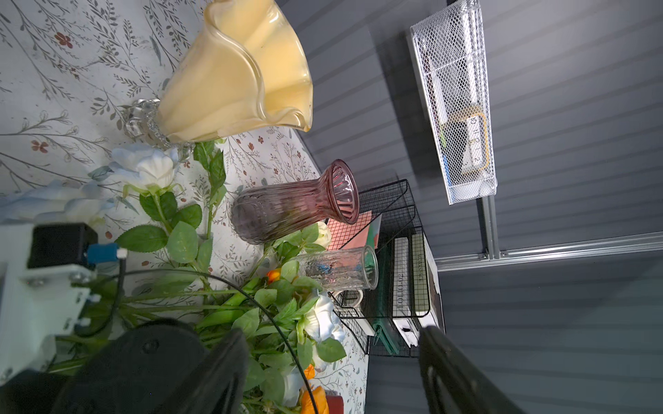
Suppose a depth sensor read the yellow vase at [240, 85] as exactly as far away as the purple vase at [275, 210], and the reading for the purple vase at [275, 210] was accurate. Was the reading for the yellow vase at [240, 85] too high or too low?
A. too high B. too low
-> A. too high
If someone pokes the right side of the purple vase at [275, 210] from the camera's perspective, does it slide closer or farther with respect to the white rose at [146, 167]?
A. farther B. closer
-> B. closer
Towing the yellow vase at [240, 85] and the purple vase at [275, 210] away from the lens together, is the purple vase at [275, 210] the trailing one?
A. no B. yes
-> A. no
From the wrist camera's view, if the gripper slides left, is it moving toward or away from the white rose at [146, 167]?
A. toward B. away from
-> A. toward
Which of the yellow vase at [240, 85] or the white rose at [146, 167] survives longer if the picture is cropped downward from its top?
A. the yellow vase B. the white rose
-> B. the white rose
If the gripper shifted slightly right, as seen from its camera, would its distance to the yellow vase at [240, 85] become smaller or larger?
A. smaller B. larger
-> B. larger
